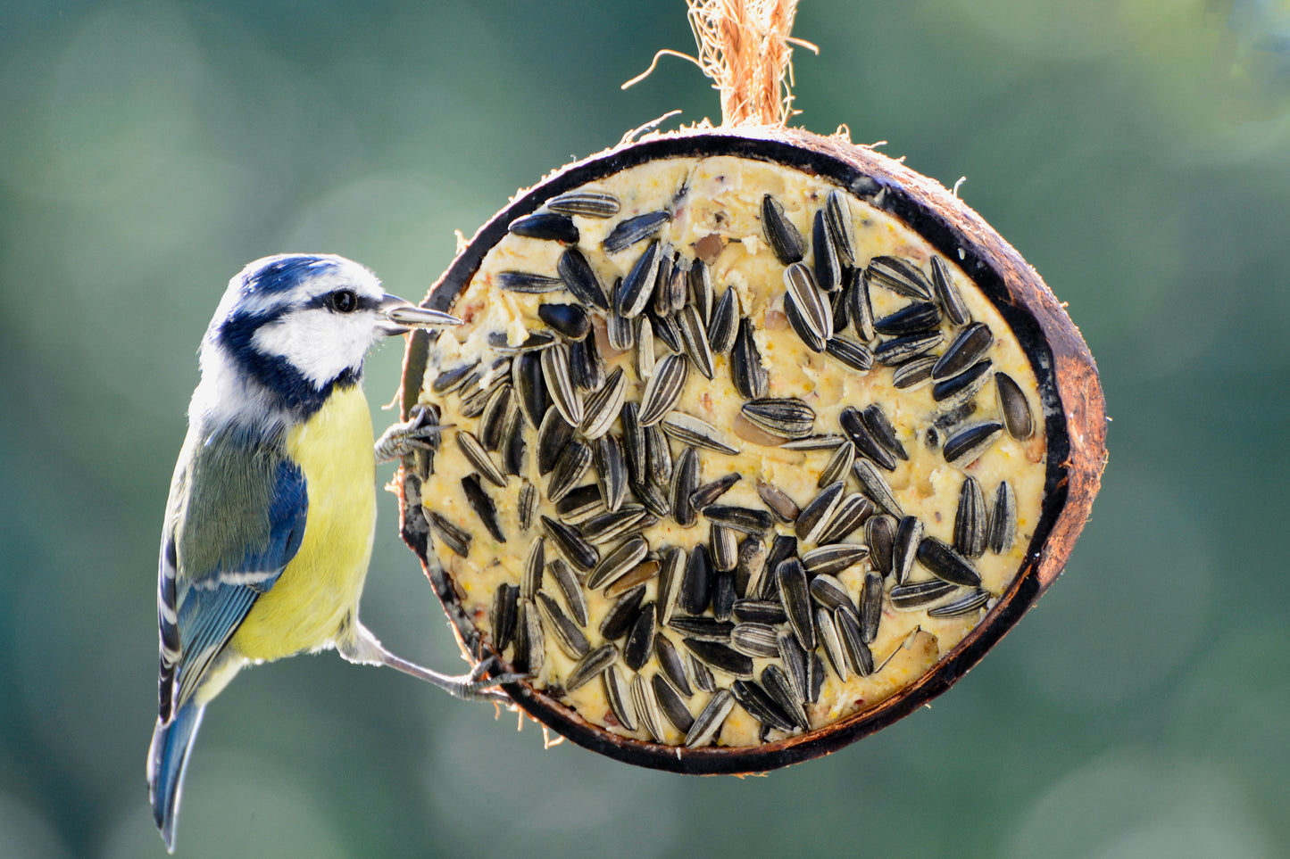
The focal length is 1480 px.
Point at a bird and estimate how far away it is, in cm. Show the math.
Position in the image: (276, 497)
Opposite edges: (173, 847), (328, 254)
Span in the image = sqrt((328 - 173)^2 + (847 - 254)^2) = 613 px
Physical span ≈ 11.8 cm
Distance from the camera = focal length * physical span / span in the image = 1480 * 11.8 / 613 = 28.5 cm
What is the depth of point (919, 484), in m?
0.25
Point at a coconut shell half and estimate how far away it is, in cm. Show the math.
Position in the image: (948, 242)
Opposite edges: (437, 592), (1067, 318)
Span in the image = sqrt((1067 - 437)^2 + (592 - 318)^2) = 687 px
Physical span ≈ 11.5 cm
Distance from the camera = focal length * physical span / span in the image = 1480 * 11.5 / 687 = 24.8 cm
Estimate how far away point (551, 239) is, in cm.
25.8
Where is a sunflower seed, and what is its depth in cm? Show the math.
Position in the image: (970, 520)
Opposite edges: (970, 476), (970, 556)
Span in the image = 556 - 476 = 80 px
Physical span ≈ 1.3 cm
Distance from the camera = focal length * physical span / span in the image = 1480 * 1.3 / 80 = 24.1 cm
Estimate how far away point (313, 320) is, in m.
0.27
